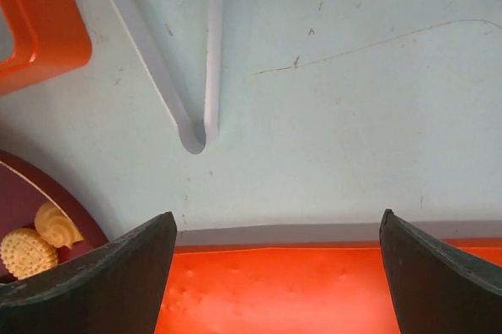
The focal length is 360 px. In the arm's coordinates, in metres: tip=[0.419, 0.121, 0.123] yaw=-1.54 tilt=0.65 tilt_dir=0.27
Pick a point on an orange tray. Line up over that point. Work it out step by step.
Orange tray: pixel (278, 315)
Where the gripper would land: (305, 164)
Error right in the picture ≈ -0.020 m
Error up in the picture ≈ -0.125 m
Picture right, in the arm's axes = (cos(yaw), sin(yaw)) = (cos(-1.54), sin(-1.54)) = (0.031, -1.000)
Picture up, in the arm's axes = (-sin(yaw), cos(yaw)) = (1.000, 0.031)
Move = error right * picture right + error up * picture up = -0.020 * (0.031, -1.000) + (-0.125) * (1.000, 0.031) = (-0.126, 0.016) m
New position = tip + move = (0.419, 0.121) + (-0.126, 0.016) = (0.293, 0.137) m
Length of the move = sqrt((-0.126)^2 + 0.016^2) = 0.127 m
Lined up before the move (within 0.02 m)? 0.127 >= 0.02, so no
